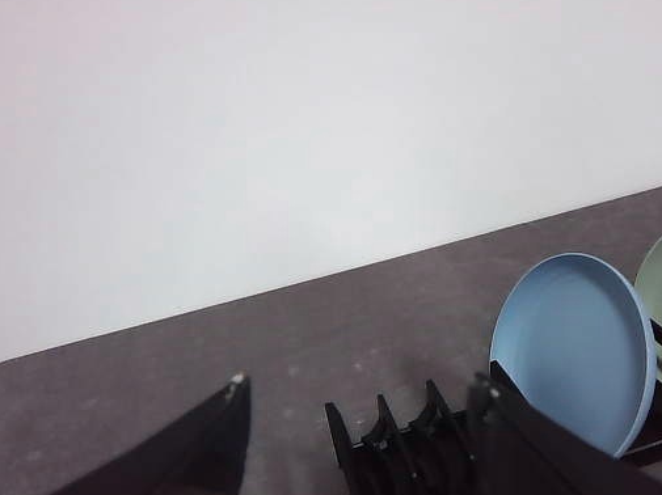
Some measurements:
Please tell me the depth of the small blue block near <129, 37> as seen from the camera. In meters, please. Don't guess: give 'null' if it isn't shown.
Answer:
null
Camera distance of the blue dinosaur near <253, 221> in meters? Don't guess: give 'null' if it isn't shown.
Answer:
null
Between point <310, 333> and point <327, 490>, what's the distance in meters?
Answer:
0.255
